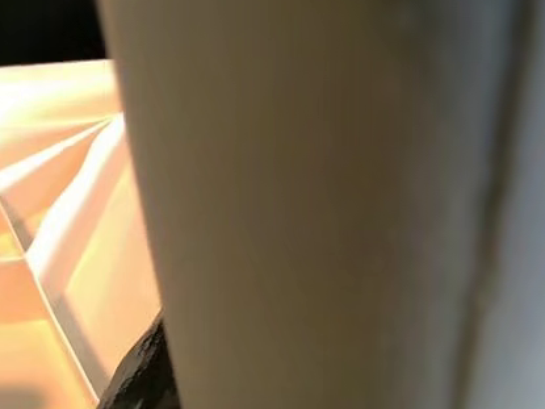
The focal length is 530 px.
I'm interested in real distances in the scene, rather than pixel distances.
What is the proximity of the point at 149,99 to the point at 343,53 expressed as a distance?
2.1 centimetres

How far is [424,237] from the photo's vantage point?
0.050m

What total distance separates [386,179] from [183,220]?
0.023 m

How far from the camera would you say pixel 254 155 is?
0.171ft

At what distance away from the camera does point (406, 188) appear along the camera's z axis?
0.049 metres

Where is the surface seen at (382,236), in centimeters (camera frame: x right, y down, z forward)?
(1.1, 0.3, 5.1)

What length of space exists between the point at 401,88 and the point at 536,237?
0.065 ft

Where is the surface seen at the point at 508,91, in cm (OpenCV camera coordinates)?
(2.1, -1.0, 4.5)

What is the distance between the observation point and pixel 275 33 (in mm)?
47

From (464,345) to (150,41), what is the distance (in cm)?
4.5

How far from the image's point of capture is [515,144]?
0.046 metres

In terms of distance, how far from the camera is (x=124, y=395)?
2.62 inches

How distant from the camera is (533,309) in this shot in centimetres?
5.3

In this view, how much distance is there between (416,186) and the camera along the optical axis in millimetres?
49

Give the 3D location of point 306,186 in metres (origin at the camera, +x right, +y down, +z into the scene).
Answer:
(0.003, -0.002, 0.051)

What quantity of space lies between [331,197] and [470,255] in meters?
0.015

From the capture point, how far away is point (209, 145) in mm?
54

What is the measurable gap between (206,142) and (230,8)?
13mm
